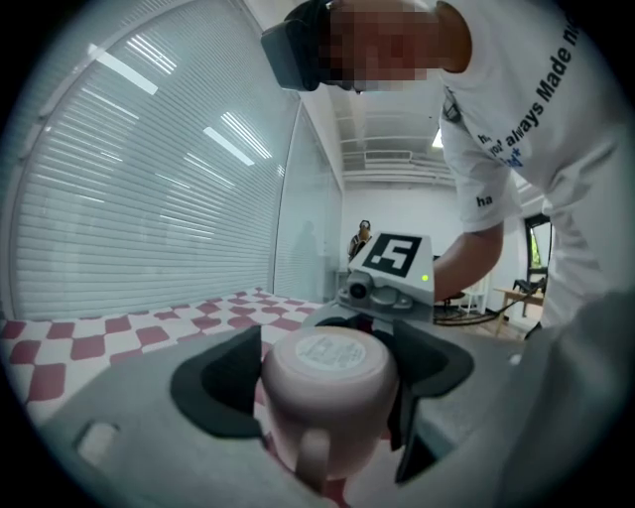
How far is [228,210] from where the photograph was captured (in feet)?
1.845

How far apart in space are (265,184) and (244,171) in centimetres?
16.2

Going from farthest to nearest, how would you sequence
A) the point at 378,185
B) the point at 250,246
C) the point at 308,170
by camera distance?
the point at 378,185 > the point at 308,170 > the point at 250,246

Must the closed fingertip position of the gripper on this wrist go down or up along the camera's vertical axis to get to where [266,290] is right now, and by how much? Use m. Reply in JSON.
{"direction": "down", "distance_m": 0.170}

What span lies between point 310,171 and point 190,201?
1.187 m

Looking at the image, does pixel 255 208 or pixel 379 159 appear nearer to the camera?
pixel 255 208

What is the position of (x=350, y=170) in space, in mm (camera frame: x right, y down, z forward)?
(585, -1762, 2945)

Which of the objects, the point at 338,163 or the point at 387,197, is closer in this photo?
the point at 338,163

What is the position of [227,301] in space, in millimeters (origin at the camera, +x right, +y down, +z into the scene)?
(-352, 181, 480)

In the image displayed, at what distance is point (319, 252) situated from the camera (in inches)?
69.21

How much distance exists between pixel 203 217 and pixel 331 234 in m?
1.918

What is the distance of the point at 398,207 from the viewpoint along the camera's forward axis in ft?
9.540

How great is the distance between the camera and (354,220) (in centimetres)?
304.6

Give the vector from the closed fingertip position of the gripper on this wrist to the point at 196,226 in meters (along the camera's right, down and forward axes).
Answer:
(-0.455, -0.143, 0.321)

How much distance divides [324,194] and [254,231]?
134.1 centimetres

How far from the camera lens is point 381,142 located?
244.6 centimetres

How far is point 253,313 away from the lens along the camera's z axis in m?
0.408

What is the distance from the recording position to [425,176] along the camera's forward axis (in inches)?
97.81

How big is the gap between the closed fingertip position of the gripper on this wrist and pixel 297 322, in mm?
321

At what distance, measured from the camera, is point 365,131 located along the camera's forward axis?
7.334 ft

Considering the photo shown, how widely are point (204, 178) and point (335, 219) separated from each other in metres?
2.169

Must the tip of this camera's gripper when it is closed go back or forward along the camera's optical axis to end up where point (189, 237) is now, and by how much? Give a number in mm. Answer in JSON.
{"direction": "forward", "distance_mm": 295}

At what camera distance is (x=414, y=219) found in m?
2.807

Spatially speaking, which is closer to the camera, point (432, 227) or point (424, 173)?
point (424, 173)

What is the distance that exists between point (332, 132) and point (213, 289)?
2588 millimetres

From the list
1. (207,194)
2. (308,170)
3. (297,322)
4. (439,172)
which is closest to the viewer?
(297,322)

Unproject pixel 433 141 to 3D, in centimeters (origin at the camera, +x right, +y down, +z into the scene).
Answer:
(163.1, -165.2, 161.4)
